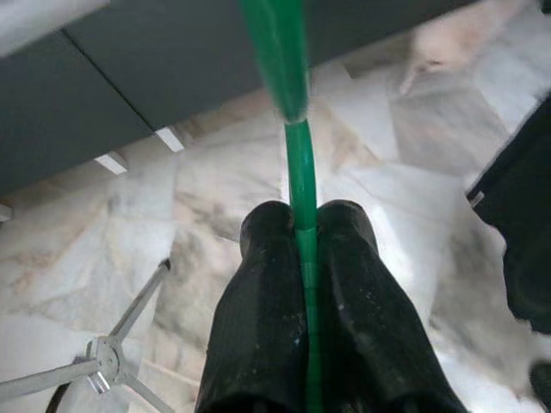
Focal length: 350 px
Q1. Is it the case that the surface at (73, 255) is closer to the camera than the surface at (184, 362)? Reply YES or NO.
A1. NO.

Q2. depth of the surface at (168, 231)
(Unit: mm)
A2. 926 millimetres.

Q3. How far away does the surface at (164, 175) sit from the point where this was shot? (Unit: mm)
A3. 989 millimetres.

